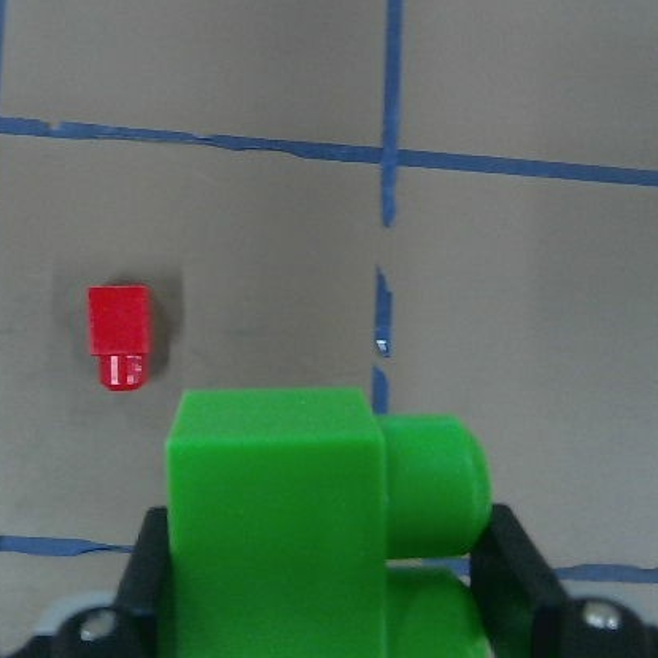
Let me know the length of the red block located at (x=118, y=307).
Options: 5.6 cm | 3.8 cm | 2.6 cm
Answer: 5.6 cm
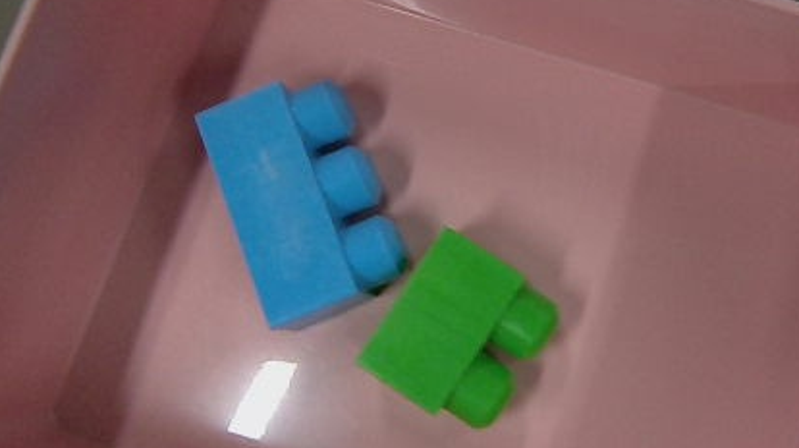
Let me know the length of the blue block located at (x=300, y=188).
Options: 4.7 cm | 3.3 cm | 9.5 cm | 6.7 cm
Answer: 9.5 cm
